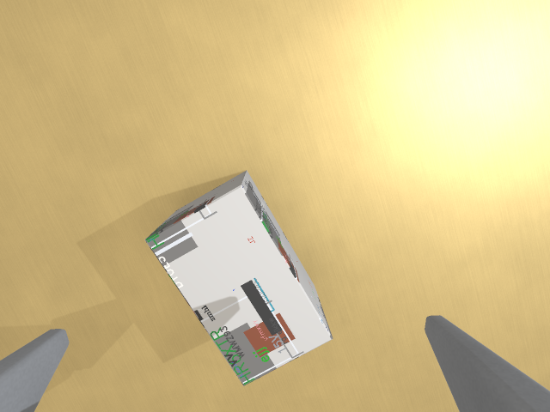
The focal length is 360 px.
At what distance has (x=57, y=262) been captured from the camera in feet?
0.79

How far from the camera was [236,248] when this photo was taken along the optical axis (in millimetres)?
173

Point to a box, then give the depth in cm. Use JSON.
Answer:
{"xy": [241, 278], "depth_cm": 17.6}

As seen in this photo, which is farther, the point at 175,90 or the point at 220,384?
the point at 220,384

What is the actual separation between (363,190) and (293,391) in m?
0.16

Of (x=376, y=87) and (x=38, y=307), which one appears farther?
(x=38, y=307)

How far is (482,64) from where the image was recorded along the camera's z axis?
22.5cm

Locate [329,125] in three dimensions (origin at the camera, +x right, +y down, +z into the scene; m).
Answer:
(0.035, -0.051, 0.229)

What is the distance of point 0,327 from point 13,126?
137mm

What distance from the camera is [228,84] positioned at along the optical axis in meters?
0.22

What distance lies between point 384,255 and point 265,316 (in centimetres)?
10.6

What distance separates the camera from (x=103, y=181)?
230 mm

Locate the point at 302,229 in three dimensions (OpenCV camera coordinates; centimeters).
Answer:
(1.9, 1.6, 24.2)

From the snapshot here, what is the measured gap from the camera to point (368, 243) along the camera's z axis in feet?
0.81

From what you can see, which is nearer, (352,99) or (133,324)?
(352,99)

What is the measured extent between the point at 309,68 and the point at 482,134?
0.393 feet

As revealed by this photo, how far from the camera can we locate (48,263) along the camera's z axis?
23.9 centimetres

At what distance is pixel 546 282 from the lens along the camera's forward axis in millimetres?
256
